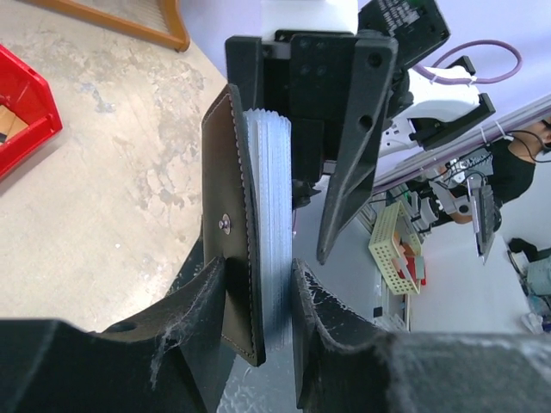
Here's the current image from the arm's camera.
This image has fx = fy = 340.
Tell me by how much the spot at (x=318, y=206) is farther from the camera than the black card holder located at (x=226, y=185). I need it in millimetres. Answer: 784
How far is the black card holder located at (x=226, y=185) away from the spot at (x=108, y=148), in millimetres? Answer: 444
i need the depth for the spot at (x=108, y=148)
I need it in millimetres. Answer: 505
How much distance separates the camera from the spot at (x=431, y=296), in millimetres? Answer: 2929
